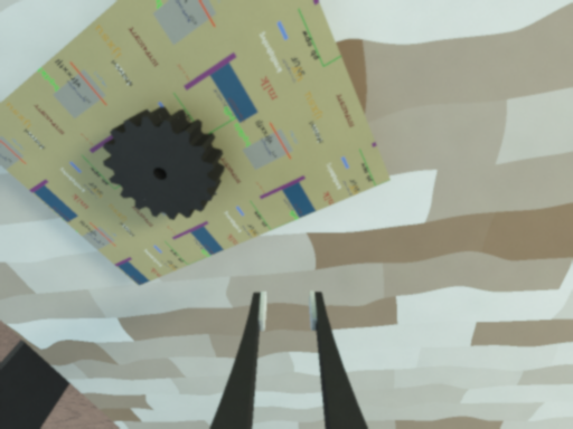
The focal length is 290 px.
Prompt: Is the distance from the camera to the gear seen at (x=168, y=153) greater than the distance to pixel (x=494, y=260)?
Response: No

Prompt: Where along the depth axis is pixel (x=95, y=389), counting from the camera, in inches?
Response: It's 11.9 in away.

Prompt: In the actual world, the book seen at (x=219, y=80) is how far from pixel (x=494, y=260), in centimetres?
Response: ~18.6 cm

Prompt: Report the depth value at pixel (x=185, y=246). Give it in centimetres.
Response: It's 17.2 cm away.

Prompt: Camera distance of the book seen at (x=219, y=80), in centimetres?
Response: 12.0 cm from the camera.

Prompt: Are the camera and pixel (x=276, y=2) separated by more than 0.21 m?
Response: No

